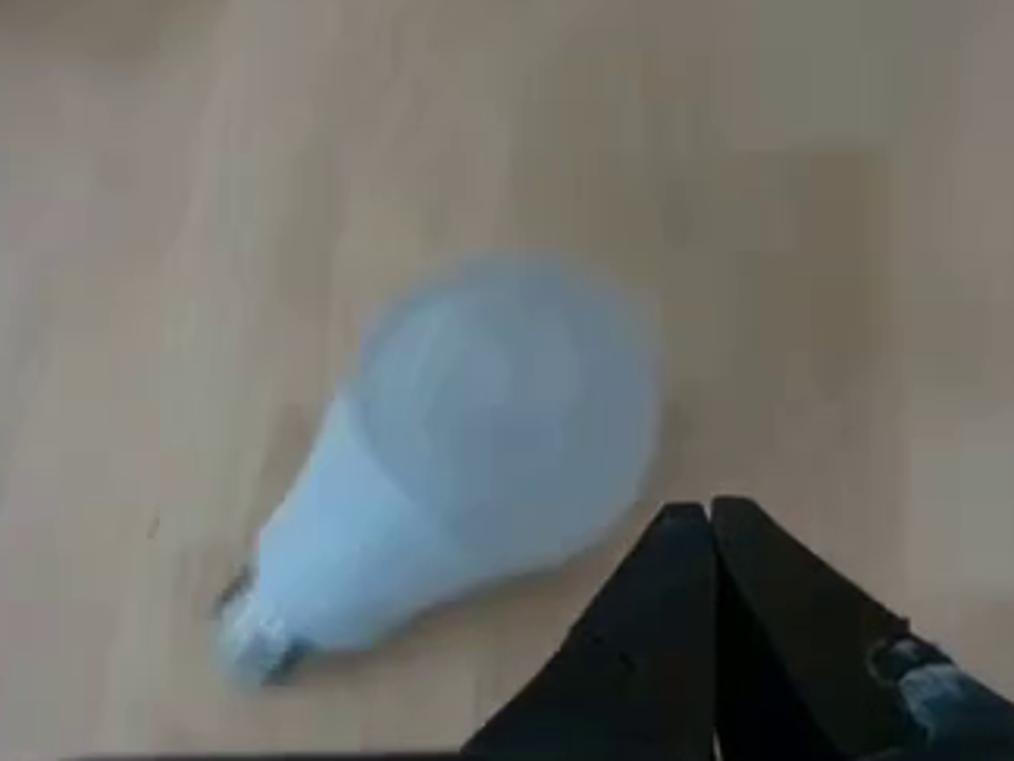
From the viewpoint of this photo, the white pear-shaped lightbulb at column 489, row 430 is 21 centimetres away.
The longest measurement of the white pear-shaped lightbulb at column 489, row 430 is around 9 centimetres.
